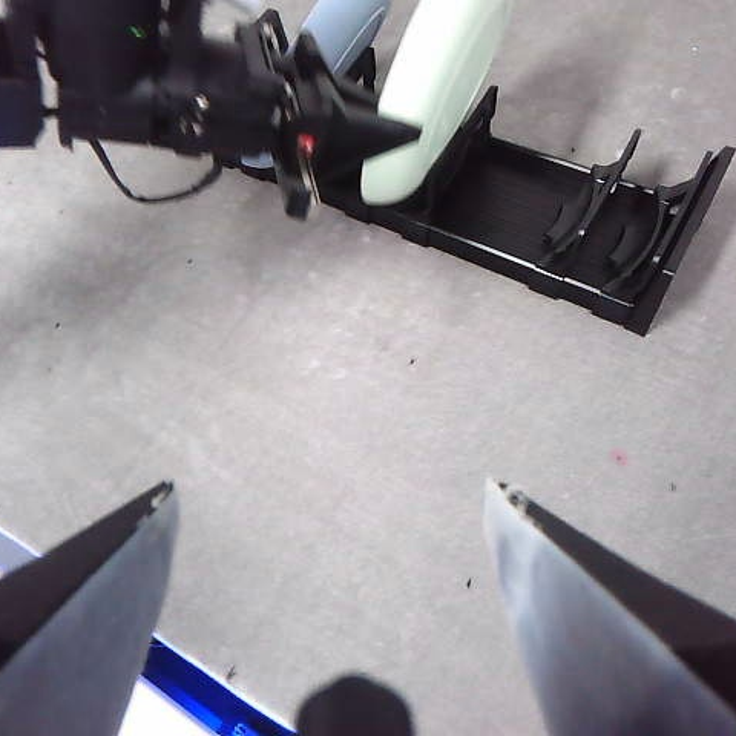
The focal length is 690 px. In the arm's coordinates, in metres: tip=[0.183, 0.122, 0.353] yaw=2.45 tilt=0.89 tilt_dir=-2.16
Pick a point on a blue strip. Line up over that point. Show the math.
Blue strip: pixel (195, 689)
Going straight down, the gripper lands at: (402, 679)
Error right in the picture ~ -0.133 m
Error up in the picture ~ -0.005 m
Picture right, in the arm's axes = (cos(yaw), sin(yaw)) = (cos(2.45), sin(2.45)) = (-0.770, 0.638)
Picture up, in the arm's axes = (-sin(yaw), cos(yaw)) = (-0.638, -0.770)
Move = error right * picture right + error up * picture up = -0.133 * (-0.770, 0.638) + (-0.005) * (-0.638, -0.770) = (0.106, -0.081) m
Goal = tip + move = (0.183, 0.122) + (0.106, -0.081) = (0.289, 0.041) m
Distance to move = sqrt(0.106**2 + (-0.081)**2) = 0.133 m
Lined up already (within 0.02 m)? 0.133 >= 0.02, so no
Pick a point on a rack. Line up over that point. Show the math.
Rack: pixel (578, 232)
Going straight down, the gripper lands at: (402, 679)
Error right in the picture ~ 0.140 m
Error up in the picture ~ 0.295 m
Picture right, in the arm's axes = (cos(yaw), sin(yaw)) = (cos(2.45), sin(2.45)) = (-0.770, 0.638)
Picture up, in the arm's axes = (-sin(yaw), cos(yaw)) = (-0.638, -0.770)
Move = error right * picture right + error up * picture up = 0.140 * (-0.770, 0.638) + 0.295 * (-0.638, -0.770) = (-0.296, -0.138) m
Goal = tip + move = (0.183, 0.122) + (-0.296, -0.138) = (-0.113, -0.016) m
Distance to move = sqrt((-0.296)**2 + (-0.138)**2) = 0.327 m
Lined up already (within 0.02 m)? 0.327 >= 0.02, so no
